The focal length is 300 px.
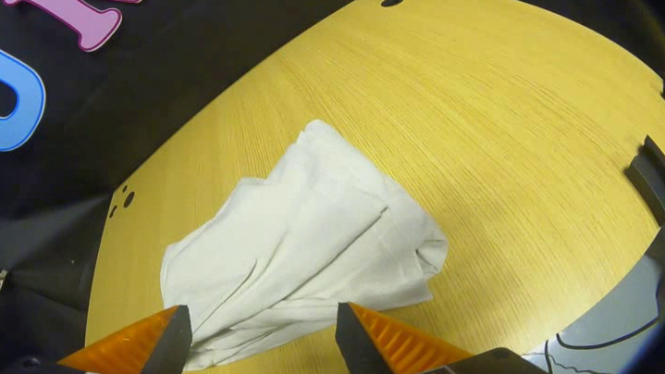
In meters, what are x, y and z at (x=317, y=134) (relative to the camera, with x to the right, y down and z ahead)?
(-0.016, -0.070, 0.345)

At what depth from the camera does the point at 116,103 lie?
52.6 centimetres

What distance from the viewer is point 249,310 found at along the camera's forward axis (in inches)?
9.29

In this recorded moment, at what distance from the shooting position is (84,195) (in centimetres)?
60.4

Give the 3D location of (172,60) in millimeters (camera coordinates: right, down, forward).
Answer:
(-340, -327, 536)

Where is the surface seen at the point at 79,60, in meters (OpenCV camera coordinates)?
(-0.510, -0.314, 0.398)

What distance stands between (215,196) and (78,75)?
0.456 metres

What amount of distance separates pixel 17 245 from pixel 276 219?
2.812ft

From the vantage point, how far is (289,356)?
0.240m

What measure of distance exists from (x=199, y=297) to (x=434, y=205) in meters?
0.252

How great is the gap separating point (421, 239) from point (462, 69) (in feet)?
0.818

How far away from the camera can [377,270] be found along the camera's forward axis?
22.6 cm

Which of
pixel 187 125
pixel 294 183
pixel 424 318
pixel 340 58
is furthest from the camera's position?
pixel 187 125

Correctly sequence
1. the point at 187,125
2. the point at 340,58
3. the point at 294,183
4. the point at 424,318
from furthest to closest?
the point at 187,125, the point at 340,58, the point at 294,183, the point at 424,318

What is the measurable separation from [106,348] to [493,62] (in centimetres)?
44.0

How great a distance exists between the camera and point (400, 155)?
1.007 feet

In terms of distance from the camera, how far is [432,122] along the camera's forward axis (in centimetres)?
30.8

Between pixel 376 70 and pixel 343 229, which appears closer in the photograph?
pixel 343 229

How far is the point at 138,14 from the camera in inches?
16.26

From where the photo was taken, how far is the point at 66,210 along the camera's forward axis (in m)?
0.575

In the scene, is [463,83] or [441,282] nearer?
[441,282]

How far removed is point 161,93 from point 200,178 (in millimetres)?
299
